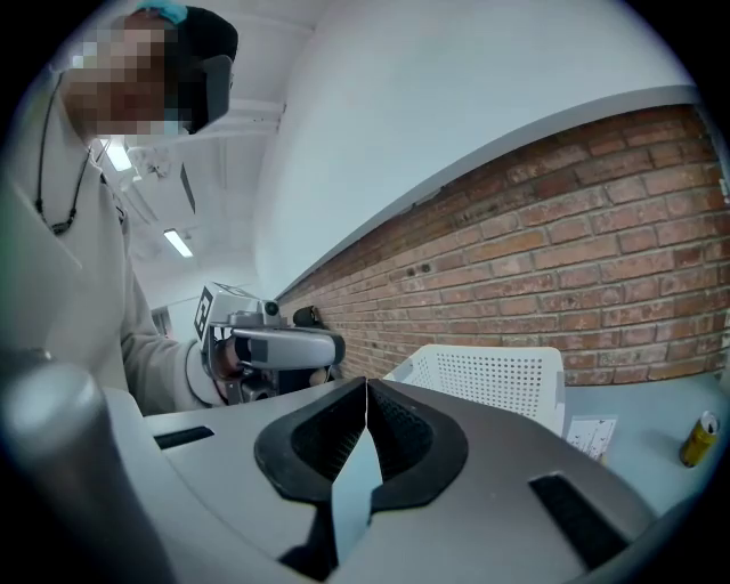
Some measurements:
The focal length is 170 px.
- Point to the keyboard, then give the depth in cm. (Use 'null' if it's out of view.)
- null
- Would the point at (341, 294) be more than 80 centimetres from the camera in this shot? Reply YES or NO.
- YES
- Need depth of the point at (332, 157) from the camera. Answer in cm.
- 65.4 centimetres
